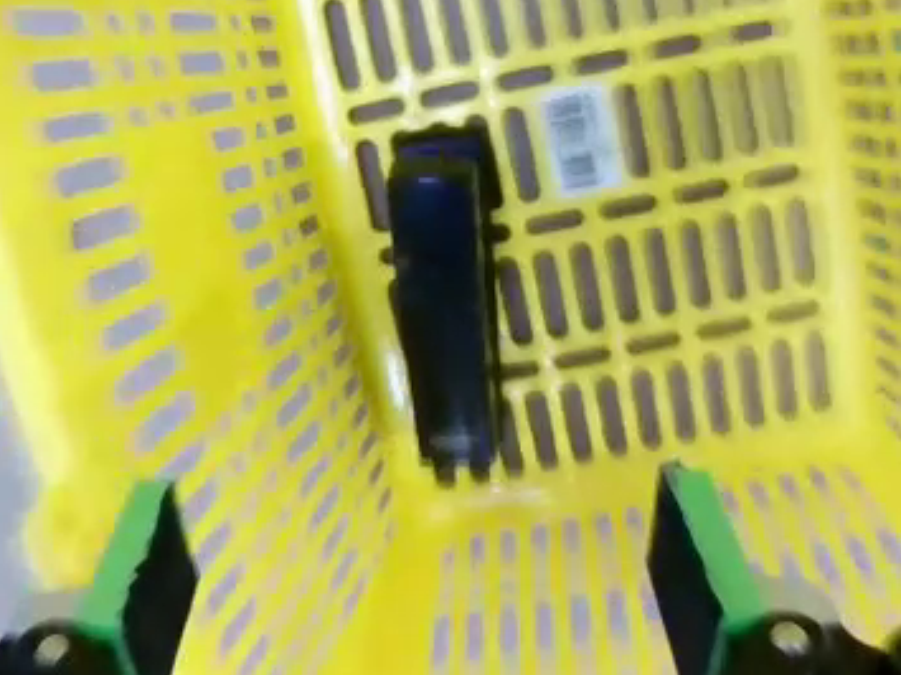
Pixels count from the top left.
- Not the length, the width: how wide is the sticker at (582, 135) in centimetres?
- 2.2 cm
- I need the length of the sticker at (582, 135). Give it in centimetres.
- 3.3 cm
